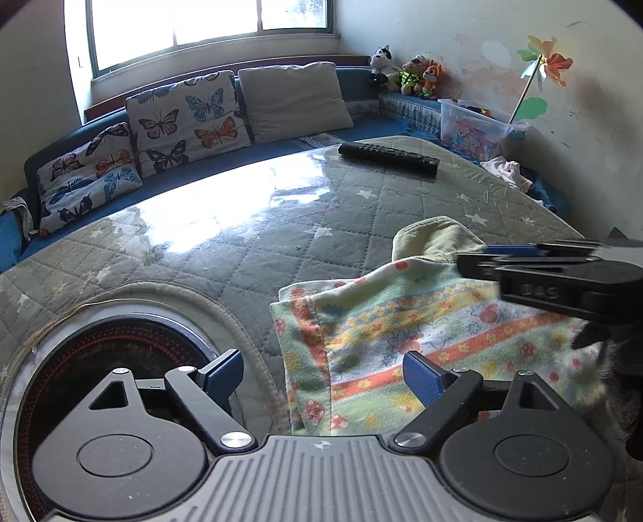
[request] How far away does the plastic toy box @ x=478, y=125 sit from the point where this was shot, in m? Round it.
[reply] It's about 1.13 m away.
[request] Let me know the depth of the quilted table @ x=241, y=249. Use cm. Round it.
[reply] Approximately 28 cm.
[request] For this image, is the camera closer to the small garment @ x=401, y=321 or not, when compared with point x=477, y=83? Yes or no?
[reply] yes
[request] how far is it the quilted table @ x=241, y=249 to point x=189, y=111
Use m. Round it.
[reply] It's about 1.40 m.
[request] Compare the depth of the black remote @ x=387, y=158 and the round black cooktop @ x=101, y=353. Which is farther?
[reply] The black remote sits farther back.
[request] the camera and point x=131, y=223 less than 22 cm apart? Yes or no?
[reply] no
